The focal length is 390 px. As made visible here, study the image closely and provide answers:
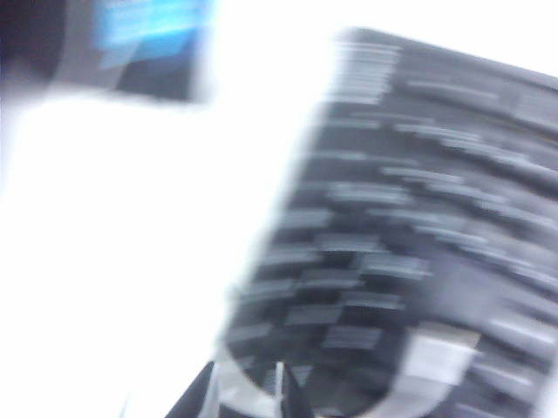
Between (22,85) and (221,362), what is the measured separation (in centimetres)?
22.1

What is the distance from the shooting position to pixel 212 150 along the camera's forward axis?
8.43 inches

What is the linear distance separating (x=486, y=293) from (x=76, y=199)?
0.232 metres

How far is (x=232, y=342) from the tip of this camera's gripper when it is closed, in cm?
8.2

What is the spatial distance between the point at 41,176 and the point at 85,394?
14.1 centimetres

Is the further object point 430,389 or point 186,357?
point 186,357

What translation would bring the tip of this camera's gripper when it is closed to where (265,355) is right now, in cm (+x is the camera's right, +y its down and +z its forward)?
(0.0, 2.5, 7.6)

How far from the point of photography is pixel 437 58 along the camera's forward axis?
16.9cm

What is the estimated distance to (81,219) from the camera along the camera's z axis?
247mm

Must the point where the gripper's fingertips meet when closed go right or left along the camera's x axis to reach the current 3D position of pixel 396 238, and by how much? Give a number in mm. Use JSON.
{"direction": "right", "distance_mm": 56}

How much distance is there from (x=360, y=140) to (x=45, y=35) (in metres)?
0.207

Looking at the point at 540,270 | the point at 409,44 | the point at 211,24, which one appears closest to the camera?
the point at 540,270

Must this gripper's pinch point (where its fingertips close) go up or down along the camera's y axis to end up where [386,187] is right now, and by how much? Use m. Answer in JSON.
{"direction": "up", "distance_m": 0.047}

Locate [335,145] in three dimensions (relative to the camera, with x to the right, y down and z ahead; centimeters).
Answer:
(2.2, -3.0, 18.2)

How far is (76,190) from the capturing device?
24.8 centimetres

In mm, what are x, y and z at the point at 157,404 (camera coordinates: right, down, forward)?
(-74, 112, 228)

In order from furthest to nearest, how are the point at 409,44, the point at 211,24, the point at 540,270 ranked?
the point at 211,24
the point at 409,44
the point at 540,270

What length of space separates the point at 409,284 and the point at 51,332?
0.742 ft

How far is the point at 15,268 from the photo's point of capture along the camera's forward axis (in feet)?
0.878

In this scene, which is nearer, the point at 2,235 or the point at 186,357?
the point at 186,357

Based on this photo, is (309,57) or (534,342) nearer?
(534,342)

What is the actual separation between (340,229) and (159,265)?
111 mm

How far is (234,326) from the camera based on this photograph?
0.568 feet

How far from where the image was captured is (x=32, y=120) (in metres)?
0.260

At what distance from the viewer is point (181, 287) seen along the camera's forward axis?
0.221 metres

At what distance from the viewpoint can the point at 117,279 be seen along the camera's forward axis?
238mm

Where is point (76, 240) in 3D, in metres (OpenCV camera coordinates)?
(-0.131, 0.019, 0.248)
